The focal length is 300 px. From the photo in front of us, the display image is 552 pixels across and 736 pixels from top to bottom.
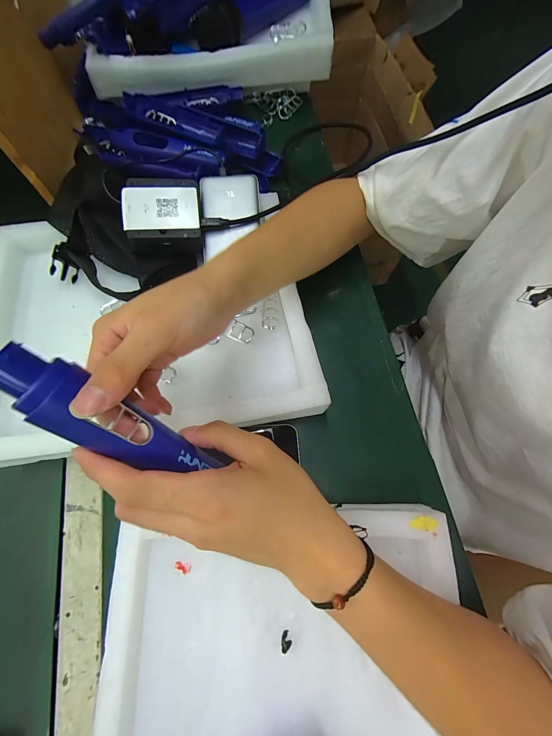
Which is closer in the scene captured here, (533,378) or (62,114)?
(533,378)

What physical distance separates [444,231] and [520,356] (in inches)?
5.47

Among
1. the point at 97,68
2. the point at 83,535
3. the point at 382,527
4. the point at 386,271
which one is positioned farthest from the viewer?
the point at 386,271

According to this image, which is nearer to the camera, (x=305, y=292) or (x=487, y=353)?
(x=487, y=353)

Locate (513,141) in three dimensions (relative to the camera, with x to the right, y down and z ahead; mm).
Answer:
(175, -167, 229)

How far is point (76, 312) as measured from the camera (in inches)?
13.61

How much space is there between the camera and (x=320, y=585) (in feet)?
0.648

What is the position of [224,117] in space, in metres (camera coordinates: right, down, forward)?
(-0.081, -0.383, 0.454)

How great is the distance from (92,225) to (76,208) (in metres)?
0.022

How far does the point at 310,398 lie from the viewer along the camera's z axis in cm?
29.3

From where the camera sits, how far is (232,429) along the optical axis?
0.716 ft

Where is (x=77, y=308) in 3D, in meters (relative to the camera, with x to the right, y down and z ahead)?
(-0.238, -0.071, 0.347)

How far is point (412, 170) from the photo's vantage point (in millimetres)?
285

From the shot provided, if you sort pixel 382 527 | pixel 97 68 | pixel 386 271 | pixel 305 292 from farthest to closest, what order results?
1. pixel 386 271
2. pixel 97 68
3. pixel 305 292
4. pixel 382 527

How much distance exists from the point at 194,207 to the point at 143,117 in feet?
0.786

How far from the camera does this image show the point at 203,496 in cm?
17.5

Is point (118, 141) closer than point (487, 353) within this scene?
No

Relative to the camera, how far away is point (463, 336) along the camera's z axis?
35.9 centimetres

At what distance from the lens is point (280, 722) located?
0.239 m

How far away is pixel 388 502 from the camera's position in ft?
1.017

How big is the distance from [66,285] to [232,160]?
291 millimetres

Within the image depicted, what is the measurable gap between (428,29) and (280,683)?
9.590ft

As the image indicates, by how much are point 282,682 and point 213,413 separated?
0.227 meters
